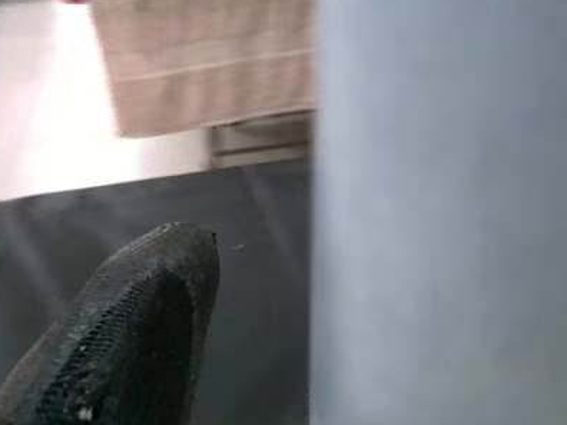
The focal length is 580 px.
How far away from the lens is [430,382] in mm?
66

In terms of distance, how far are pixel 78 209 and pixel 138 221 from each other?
1.59 inches

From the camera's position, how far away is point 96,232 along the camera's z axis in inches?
13.94

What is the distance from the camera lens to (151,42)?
826mm

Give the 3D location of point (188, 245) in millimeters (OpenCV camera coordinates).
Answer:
(-14, 5, 90)

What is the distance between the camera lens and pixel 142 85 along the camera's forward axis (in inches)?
33.85

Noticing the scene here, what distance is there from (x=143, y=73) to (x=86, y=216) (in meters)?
0.533

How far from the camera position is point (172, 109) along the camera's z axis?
2.913 ft

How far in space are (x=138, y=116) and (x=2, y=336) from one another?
2.072 ft

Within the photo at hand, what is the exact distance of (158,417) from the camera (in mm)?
74

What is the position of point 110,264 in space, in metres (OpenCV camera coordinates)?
(-0.024, 0.007, 0.084)

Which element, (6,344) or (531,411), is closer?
(531,411)

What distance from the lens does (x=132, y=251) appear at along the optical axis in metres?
0.086

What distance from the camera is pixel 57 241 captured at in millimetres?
349

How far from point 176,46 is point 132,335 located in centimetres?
81.5

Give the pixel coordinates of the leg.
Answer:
(543, 176)

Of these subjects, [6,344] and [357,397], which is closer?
[357,397]
